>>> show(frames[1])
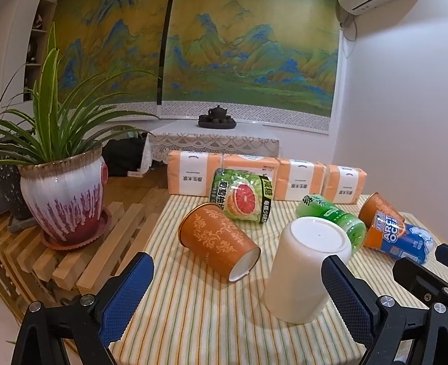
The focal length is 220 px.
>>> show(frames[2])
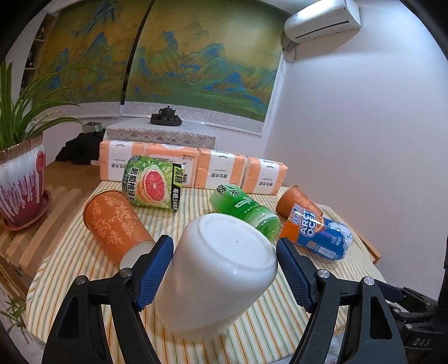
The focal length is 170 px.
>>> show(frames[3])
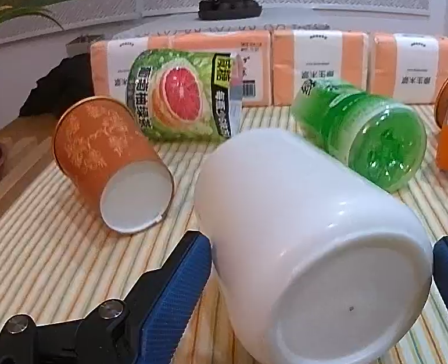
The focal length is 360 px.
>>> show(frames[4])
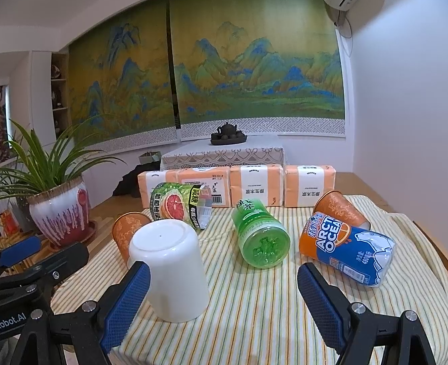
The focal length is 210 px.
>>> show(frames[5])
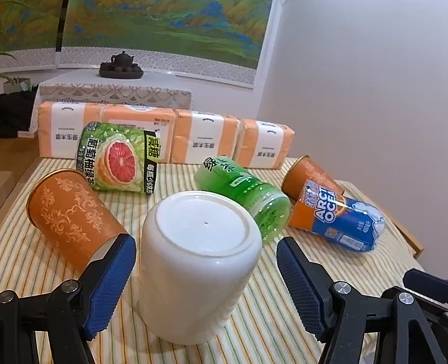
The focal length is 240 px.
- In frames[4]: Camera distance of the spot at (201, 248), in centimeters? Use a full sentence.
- The spot at (201, 248) lies at roughly 31.8 centimeters from the camera.
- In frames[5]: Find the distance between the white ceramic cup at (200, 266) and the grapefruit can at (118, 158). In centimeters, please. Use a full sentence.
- A straight line from the white ceramic cup at (200, 266) to the grapefruit can at (118, 158) would be 18.6 centimeters long.
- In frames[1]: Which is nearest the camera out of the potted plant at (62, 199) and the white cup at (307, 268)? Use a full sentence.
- Weighing the potted plant at (62, 199) against the white cup at (307, 268) for camera distance, the nearer is the white cup.
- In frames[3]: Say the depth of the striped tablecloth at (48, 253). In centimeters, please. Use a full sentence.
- From where the picture was taken, the striped tablecloth at (48, 253) is about 21.4 centimeters away.
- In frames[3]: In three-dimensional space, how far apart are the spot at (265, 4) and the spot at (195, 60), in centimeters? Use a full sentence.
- The 3D distance between the spot at (265, 4) and the spot at (195, 60) comes to 148.0 centimeters.
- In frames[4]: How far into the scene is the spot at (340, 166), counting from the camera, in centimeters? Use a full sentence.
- The z-distance from the camera to the spot at (340, 166) is 165.1 centimeters.
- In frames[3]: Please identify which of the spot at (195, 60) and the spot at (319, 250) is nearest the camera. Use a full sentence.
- Of the two, the spot at (195, 60) and the spot at (319, 250), the one nearest the camera is the spot at (319, 250).
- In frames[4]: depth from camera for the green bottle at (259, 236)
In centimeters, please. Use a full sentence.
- The camera depth at the green bottle at (259, 236) is 24.2 centimeters.
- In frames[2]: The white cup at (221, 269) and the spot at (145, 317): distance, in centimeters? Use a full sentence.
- Going straight from the white cup at (221, 269) to the spot at (145, 317) covers 11.8 centimeters.
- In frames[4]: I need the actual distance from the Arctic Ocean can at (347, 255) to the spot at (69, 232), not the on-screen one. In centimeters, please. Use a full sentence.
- distance from the Arctic Ocean can at (347, 255) to the spot at (69, 232) is roughly 50.2 centimeters
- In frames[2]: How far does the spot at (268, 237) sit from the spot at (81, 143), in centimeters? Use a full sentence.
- From the spot at (81, 143) to the spot at (268, 237) it is 143.1 centimeters.
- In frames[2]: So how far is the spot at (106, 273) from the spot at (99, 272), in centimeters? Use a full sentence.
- Taking depth into account, the spot at (106, 273) and the spot at (99, 272) are 1.0 centimeters apart.
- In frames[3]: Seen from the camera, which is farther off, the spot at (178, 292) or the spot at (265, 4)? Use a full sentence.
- Of the two, the spot at (178, 292) and the spot at (265, 4), the farther is the spot at (265, 4).
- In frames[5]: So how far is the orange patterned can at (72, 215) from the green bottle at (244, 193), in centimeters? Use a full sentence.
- The green bottle at (244, 193) lies at a distance from the orange patterned can at (72, 215) of about 16.6 centimeters.
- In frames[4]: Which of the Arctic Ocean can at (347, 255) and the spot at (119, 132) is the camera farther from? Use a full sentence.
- Of the Arctic Ocean can at (347, 255) and the spot at (119, 132), the camera is farther from the spot at (119, 132).
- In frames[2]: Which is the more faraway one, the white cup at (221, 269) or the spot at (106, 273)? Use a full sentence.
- Of the white cup at (221, 269) and the spot at (106, 273), the more remote from the camera is the spot at (106, 273).
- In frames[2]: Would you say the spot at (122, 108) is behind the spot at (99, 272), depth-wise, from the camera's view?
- yes
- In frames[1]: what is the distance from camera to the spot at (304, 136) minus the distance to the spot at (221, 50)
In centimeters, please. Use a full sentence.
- Seen from the camera, the spot at (304, 136) lies further off than the spot at (221, 50) by about 24.5 centimeters.
